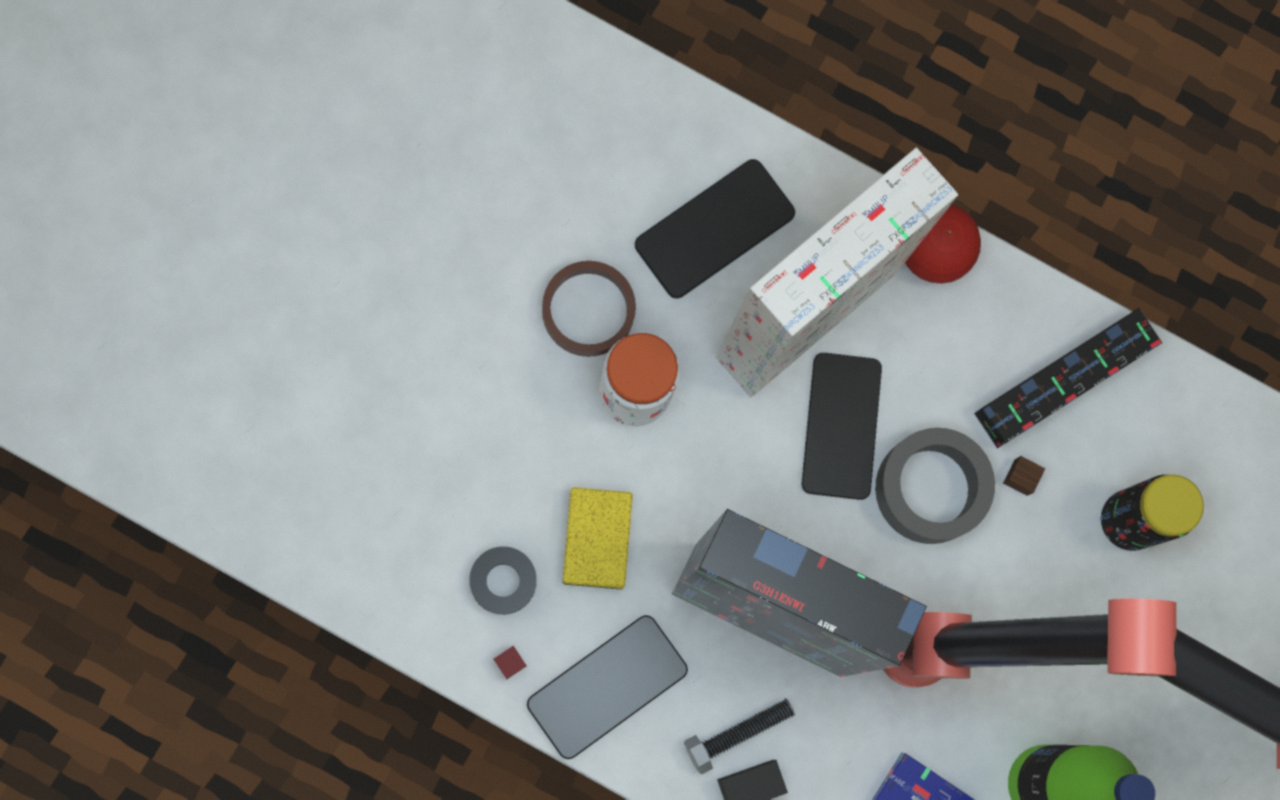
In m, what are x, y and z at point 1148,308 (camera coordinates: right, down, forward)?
(0.675, -0.121, 2.722)

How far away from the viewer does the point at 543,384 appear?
2.024 metres

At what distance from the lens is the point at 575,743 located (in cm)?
196.1

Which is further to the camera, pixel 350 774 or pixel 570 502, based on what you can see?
pixel 350 774

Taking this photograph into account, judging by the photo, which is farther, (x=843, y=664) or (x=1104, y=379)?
(x=1104, y=379)

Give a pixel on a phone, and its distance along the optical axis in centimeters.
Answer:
[607,687], 197.1 centimeters

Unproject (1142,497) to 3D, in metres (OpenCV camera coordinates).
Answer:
(0.465, 0.090, 1.900)

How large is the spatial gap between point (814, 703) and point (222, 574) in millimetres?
931

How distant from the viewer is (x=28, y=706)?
2560mm

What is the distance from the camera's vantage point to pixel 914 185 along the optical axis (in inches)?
68.63

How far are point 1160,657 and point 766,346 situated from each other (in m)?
0.451

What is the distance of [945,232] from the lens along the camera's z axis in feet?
6.546

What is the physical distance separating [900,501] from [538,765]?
2.630 ft

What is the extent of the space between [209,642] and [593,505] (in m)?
0.812

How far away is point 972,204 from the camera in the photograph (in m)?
2.732

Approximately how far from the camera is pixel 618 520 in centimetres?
197.5

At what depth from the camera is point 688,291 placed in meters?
2.040

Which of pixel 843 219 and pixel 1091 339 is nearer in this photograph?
pixel 843 219
